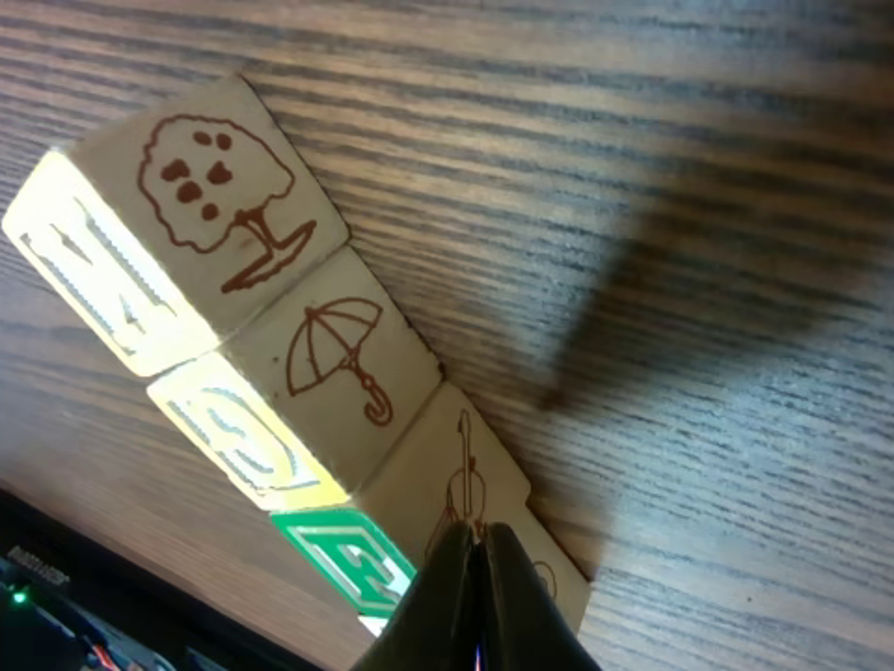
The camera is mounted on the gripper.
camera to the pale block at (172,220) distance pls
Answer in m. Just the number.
0.077
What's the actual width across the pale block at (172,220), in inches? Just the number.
1.6
